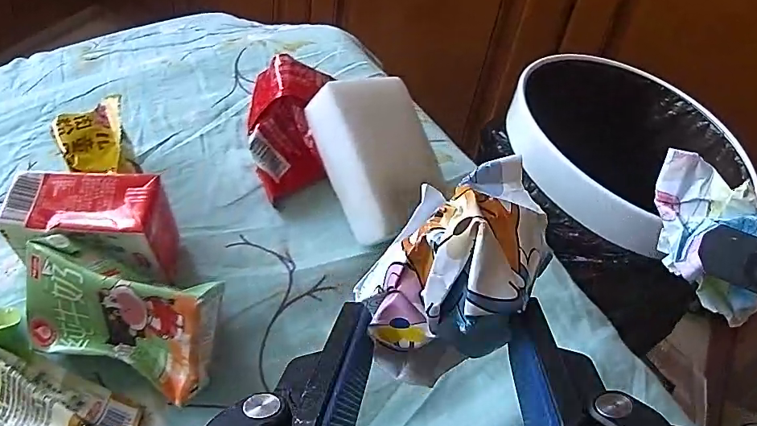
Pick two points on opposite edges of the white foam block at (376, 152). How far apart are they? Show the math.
True span ≈ 5.3 cm
Edge pixels: (327, 173), (424, 133)
Span in the image = √((424 - 327)² + (173 - 133)²) = 105 px
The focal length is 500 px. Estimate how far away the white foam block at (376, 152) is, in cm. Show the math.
Depth = focal length · true span / span in the image = 500 · 5.3 / 105 = 25.2 cm
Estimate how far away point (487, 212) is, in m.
0.111
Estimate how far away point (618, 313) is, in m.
0.302
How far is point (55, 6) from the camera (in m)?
1.089
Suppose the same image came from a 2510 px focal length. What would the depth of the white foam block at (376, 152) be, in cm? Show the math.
Depth = focal length · true span / span in the image = 2510 · 5.3 / 105 = 126.7 cm
